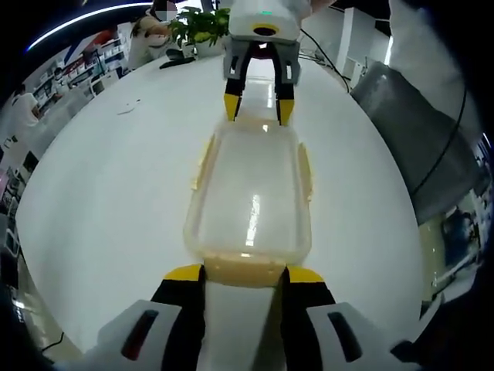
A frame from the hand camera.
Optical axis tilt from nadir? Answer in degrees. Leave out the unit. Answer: 35
